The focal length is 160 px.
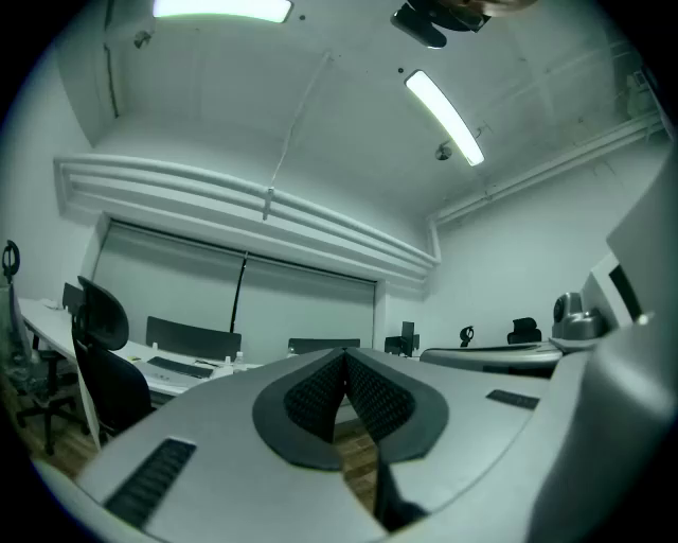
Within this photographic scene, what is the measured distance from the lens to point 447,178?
200.4 cm

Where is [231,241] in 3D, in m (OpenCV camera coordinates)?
(-1.008, -0.264, 1.304)

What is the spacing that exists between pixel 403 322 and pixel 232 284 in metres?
2.060

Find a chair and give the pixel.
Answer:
[101, 361]

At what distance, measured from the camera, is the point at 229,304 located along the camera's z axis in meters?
1.338

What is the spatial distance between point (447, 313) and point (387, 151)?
2.530 metres

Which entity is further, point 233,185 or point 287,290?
point 287,290

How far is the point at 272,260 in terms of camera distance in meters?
1.635

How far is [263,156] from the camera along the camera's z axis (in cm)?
154.0

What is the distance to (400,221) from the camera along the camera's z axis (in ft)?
8.374

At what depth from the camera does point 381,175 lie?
215.2 cm

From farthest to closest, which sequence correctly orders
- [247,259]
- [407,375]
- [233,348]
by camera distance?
[247,259]
[233,348]
[407,375]

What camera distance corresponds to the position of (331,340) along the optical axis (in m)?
1.501

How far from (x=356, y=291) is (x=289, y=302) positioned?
901mm

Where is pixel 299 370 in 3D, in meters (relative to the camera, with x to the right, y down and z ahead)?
(-0.022, 0.055, 0.078)

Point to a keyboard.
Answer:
[179,367]

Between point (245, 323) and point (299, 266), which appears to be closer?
point (245, 323)

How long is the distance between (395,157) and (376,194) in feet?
2.138

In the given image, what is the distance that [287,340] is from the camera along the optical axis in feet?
5.027
